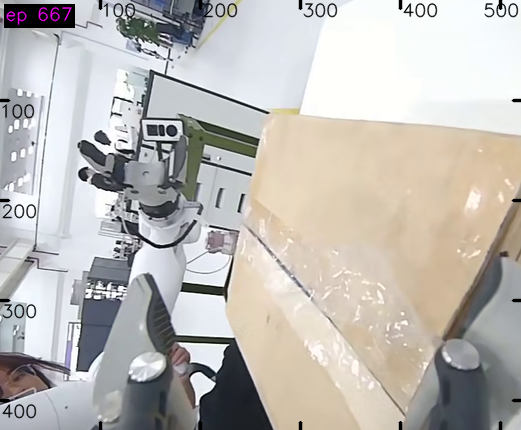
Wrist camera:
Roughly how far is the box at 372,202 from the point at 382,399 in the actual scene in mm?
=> 103 millimetres
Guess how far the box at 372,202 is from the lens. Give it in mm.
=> 191 millimetres
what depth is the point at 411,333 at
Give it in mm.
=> 146 millimetres
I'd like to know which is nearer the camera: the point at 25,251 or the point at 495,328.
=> The point at 495,328
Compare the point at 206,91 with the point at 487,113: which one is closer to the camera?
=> The point at 487,113
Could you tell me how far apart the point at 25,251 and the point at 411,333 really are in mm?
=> 7058 millimetres
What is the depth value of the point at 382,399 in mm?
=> 155 millimetres
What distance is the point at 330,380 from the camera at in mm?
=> 200 millimetres
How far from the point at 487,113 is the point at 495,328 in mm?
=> 306 millimetres
